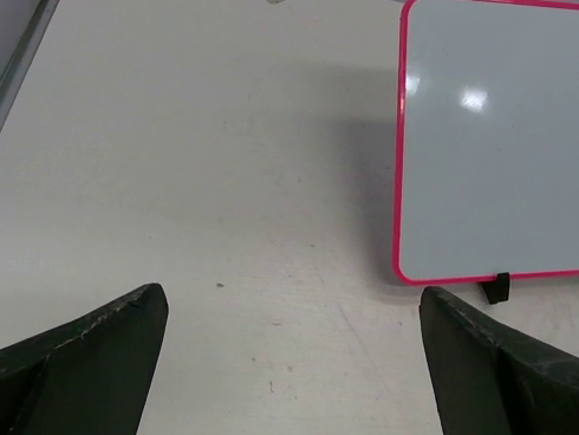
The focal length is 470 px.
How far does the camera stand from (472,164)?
45.8 cm

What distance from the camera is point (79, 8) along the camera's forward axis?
61.1 cm

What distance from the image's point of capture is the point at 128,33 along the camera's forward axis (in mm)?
603

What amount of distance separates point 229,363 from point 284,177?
21.5 cm

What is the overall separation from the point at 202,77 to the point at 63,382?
542 millimetres

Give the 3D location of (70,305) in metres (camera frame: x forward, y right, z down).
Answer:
(0.430, -0.202, 0.082)

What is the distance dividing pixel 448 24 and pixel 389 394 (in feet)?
1.160

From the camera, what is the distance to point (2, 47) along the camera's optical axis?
574mm

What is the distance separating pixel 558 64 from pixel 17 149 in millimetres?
565

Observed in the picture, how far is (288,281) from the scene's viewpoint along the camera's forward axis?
0.472 m

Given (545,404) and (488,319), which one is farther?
(488,319)

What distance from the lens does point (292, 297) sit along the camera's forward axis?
46.5cm

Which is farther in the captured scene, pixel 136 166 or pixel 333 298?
pixel 136 166

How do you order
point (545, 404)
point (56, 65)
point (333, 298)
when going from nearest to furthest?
point (545, 404) → point (333, 298) → point (56, 65)

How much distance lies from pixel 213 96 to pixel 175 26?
12.5cm

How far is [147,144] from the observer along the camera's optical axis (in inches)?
20.73

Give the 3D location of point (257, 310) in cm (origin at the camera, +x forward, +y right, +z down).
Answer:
(45.3, -3.2, 9.1)

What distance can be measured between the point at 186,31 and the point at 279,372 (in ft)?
1.476

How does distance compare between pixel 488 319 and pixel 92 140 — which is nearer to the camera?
pixel 488 319

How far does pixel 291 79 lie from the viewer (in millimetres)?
607

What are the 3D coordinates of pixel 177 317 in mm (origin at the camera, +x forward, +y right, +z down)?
(439, -105, 95)

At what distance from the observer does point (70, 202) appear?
0.480 metres

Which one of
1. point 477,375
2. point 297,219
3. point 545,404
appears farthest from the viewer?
point 297,219
